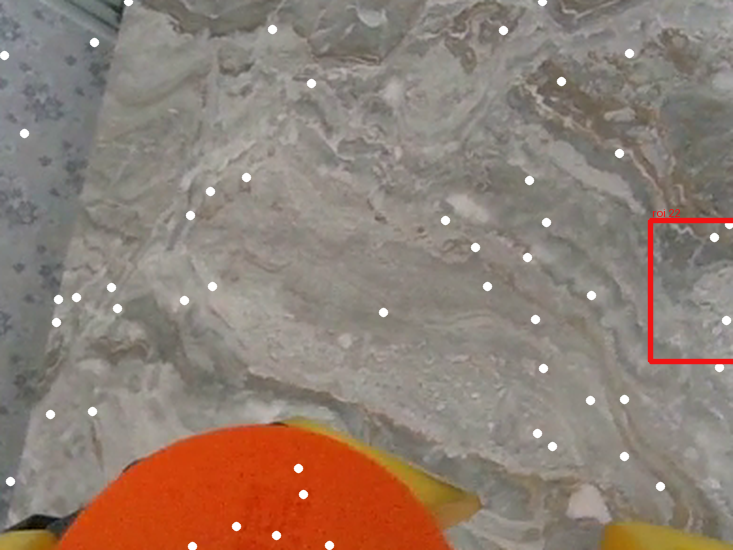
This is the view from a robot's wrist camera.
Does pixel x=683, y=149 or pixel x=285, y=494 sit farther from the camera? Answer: Probably pixel x=683, y=149.
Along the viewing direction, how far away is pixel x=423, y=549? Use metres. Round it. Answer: The depth is 0.07 meters.
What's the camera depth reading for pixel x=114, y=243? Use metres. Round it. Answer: 0.66 meters.
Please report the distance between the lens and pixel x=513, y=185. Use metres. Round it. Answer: Depth: 0.43 meters.
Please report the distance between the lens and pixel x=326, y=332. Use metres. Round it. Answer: Pixel x=326, y=332 sits about 0.49 meters away.
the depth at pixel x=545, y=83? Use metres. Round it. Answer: 0.44 meters or so.
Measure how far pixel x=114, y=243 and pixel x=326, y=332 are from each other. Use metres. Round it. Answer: It's about 0.27 meters.
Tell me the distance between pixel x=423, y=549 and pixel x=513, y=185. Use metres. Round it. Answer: Looks like 0.38 meters.
